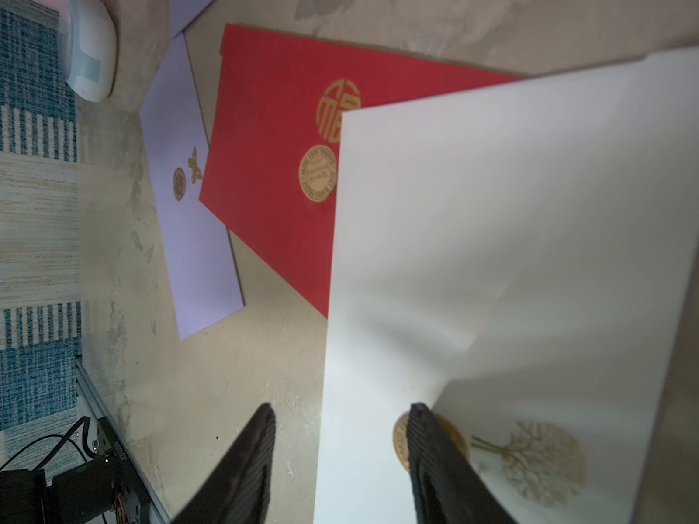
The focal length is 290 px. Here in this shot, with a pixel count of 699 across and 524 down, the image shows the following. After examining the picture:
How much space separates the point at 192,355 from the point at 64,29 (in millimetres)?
397

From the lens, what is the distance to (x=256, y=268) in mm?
181

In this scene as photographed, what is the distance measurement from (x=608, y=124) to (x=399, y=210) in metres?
0.062

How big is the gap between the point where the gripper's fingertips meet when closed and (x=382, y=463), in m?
0.049

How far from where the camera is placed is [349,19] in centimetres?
12.9

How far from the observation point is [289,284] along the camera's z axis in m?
0.162

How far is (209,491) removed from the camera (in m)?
0.062

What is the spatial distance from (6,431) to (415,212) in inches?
32.99

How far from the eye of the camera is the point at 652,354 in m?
0.077

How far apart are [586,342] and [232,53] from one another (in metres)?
0.226

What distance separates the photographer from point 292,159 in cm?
15.5

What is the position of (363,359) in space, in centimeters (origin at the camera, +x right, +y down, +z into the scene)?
(0.6, 4.1, 13.3)

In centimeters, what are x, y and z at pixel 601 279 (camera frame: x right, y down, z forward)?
(6.8, 0.4, 8.2)

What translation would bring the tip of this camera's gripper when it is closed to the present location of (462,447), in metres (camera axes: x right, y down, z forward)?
(0.043, 0.013, 0.012)

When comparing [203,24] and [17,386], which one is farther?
[17,386]

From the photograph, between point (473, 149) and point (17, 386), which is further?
point (17, 386)

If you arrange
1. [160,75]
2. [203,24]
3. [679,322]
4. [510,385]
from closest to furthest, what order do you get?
[679,322], [510,385], [203,24], [160,75]

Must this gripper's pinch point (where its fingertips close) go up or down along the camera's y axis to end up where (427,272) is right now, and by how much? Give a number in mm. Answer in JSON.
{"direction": "up", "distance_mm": 46}

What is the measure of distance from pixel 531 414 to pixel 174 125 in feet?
0.974

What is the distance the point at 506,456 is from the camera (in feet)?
0.325

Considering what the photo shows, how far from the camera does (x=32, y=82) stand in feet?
1.618

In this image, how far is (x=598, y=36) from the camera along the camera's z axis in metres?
0.079

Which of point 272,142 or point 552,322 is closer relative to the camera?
point 552,322

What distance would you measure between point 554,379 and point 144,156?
36.7 centimetres

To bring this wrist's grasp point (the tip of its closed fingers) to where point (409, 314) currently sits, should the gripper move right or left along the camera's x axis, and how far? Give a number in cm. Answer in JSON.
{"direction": "right", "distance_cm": 2.5}

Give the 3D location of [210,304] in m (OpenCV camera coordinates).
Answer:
(-0.105, 0.030, 0.220)

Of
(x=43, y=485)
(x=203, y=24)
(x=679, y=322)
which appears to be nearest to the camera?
(x=679, y=322)
